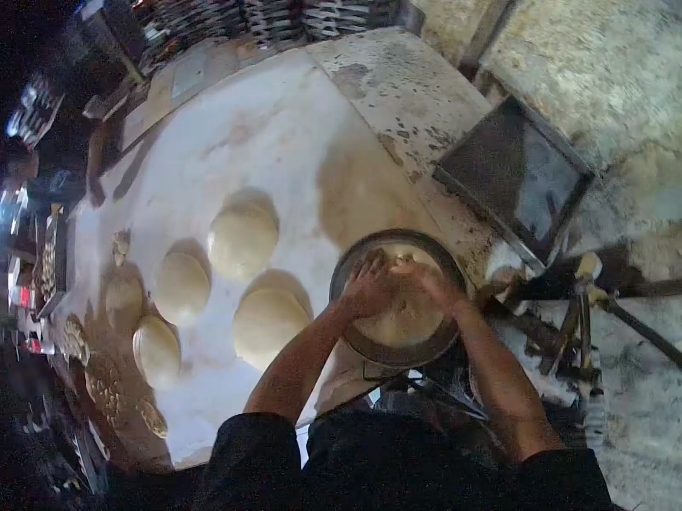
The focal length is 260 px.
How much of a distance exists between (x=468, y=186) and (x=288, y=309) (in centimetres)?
56.6

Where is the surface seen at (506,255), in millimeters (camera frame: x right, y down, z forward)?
(451, -4, 619)

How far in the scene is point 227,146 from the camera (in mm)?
726

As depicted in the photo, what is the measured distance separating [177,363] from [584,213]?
1381 millimetres

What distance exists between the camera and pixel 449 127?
702mm

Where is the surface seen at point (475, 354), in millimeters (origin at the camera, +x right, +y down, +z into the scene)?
(227, 170, 385)

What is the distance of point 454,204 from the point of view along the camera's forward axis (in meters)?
0.652

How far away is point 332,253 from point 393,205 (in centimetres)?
19.9

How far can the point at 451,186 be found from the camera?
662 mm

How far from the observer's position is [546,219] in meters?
0.599

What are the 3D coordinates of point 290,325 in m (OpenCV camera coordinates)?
(-0.112, 0.148, 0.544)

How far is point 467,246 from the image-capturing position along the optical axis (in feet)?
2.069

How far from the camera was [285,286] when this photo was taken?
56.3 cm

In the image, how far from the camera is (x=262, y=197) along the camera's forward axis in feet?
2.212

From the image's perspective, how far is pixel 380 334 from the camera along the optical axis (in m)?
0.567
